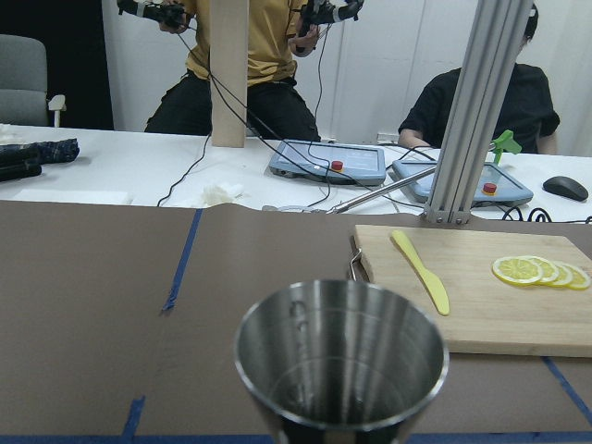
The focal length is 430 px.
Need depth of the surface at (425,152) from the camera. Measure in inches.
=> About 51.7 in.
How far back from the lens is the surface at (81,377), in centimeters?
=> The surface at (81,377) sits about 38.5 cm away.
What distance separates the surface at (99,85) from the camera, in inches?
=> Its depth is about 87.0 in.
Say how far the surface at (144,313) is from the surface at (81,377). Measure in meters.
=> Estimated: 0.095 m.
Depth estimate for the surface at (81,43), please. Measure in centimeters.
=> 210.7 cm.
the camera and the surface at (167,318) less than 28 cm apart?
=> No
